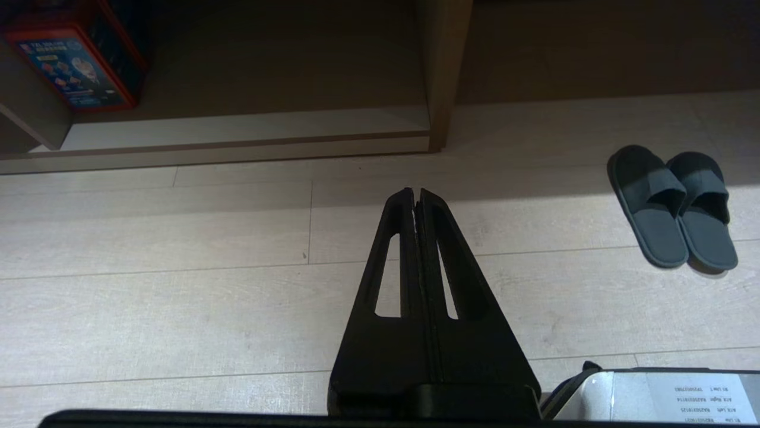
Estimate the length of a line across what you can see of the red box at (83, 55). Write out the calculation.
Real span ≈ 16.4 cm
Opposite edges: (47, 81), (116, 33)
Span in the image = √((116 - 47)² + (81 - 33)²) = 84 px
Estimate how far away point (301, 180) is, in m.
0.842
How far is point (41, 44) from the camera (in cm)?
70.0
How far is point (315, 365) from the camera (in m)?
0.663
